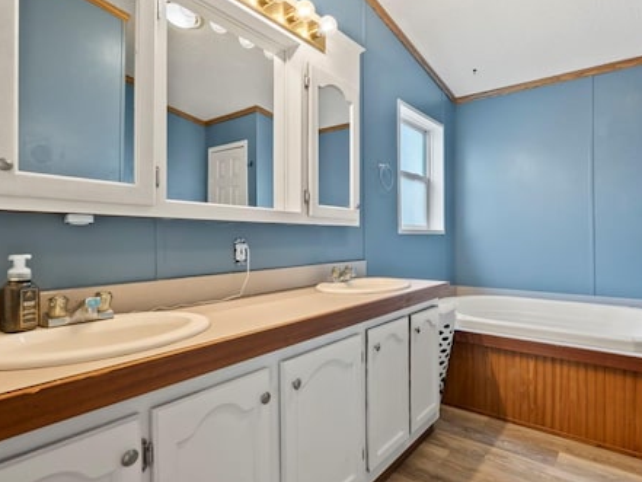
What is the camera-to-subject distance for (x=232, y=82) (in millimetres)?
1611

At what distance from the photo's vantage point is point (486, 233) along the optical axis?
136 inches

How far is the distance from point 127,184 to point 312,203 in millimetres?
865

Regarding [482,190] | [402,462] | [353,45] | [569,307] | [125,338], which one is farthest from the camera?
[482,190]

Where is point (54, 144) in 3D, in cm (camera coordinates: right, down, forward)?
(-74, -27, 113)

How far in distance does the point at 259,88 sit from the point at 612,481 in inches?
96.1

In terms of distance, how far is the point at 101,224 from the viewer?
1254 millimetres

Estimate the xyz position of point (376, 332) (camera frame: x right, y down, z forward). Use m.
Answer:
(0.24, 0.38, 1.52)

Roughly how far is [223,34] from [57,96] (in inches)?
28.6

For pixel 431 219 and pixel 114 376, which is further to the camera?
pixel 431 219

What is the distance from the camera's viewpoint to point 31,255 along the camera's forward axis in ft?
3.64

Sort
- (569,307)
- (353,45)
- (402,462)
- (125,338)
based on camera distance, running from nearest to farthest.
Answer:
(125,338)
(402,462)
(353,45)
(569,307)

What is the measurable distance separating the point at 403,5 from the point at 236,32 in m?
1.54

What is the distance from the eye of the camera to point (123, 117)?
1268 mm

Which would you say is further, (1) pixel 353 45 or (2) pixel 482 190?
(2) pixel 482 190

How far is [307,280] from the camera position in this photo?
77.2 inches

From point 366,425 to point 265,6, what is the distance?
1.86m

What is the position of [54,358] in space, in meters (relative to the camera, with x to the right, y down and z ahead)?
(-0.50, 0.22, 0.76)

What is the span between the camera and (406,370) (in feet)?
5.73

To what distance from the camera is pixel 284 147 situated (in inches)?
71.1

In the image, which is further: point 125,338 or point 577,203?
point 577,203

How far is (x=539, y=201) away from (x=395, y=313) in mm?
2321

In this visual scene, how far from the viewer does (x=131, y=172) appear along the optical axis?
4.17 ft
